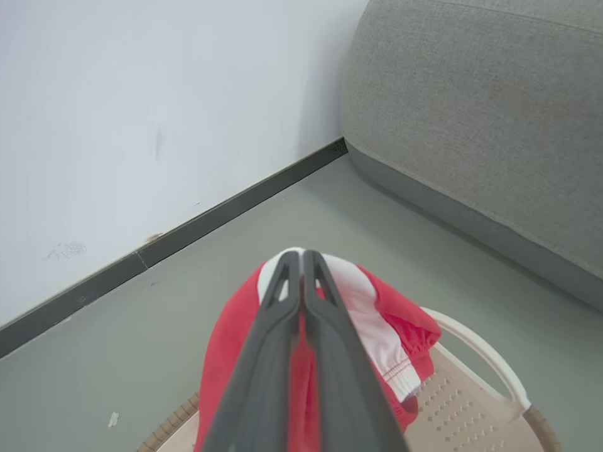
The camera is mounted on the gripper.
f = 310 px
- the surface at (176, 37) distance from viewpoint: 354 mm.
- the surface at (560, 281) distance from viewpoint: 394 mm.
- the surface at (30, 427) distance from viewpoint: 359 mm.
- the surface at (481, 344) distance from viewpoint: 226 mm.
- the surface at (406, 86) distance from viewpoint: 389 mm.
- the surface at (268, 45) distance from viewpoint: 431 mm.
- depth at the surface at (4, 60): 272 mm.
